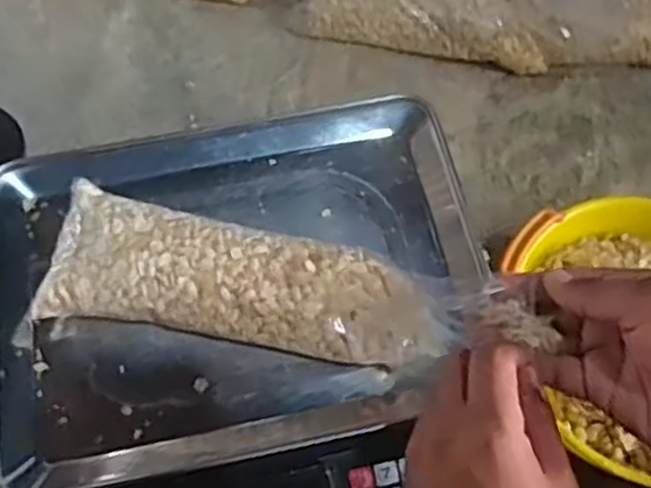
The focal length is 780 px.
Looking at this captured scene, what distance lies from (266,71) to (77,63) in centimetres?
18.2

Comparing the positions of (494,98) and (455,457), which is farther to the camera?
(494,98)

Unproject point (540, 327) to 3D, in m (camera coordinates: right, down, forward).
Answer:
(0.130, 0.051, 0.471)

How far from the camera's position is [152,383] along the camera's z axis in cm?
51.9

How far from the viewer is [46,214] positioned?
57.9 centimetres

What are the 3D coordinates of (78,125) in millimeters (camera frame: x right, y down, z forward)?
(-227, -110, 724)

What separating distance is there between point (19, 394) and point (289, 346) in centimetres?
17.6

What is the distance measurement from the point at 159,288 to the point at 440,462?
0.21 metres

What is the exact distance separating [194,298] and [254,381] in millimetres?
71

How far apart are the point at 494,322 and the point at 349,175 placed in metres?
0.17

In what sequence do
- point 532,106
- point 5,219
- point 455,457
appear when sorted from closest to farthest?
1. point 455,457
2. point 5,219
3. point 532,106

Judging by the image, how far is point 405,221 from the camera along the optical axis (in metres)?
0.57

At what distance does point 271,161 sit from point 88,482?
10.05 inches

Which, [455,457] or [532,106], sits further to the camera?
[532,106]

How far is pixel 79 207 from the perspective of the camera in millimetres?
530

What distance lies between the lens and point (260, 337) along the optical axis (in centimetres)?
49.7

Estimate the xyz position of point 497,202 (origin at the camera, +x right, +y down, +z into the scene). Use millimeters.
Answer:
(153, -37, 692)

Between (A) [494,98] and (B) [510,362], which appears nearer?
(B) [510,362]

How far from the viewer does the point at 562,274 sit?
451mm

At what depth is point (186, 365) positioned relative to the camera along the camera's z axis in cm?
52.1

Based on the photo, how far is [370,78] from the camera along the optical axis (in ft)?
2.49

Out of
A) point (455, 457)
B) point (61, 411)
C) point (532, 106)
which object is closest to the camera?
point (455, 457)

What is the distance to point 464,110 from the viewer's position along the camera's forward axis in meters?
0.75
